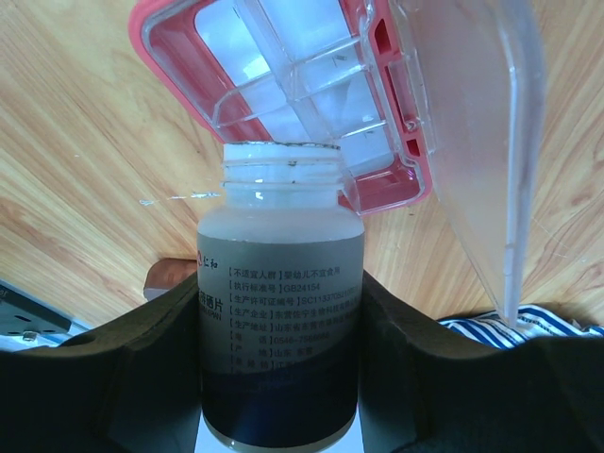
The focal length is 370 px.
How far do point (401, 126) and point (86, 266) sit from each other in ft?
0.739

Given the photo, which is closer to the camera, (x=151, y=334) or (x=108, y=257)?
(x=151, y=334)

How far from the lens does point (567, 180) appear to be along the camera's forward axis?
175mm

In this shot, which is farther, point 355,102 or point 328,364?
point 355,102

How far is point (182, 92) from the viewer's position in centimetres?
11.9

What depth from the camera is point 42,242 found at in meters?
0.219

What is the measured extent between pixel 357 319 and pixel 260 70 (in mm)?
84

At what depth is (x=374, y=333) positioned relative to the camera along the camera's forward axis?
0.301 ft

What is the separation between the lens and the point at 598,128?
0.485 ft

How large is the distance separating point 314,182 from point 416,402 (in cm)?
5.7

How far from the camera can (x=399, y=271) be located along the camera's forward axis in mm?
256

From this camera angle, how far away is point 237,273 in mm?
92

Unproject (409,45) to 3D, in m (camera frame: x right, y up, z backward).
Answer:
(0.030, 0.049, -0.101)

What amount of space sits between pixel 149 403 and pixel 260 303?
0.105 feet

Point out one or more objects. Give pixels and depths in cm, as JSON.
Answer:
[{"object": "bottle", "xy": [280, 284], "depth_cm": 9.1}, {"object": "pink box", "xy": [165, 47], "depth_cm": 10.4}]

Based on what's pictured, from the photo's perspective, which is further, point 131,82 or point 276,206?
point 131,82

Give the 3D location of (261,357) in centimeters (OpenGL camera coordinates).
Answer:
(-1.0, -3.4, -9.3)

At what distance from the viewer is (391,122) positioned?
0.123 m
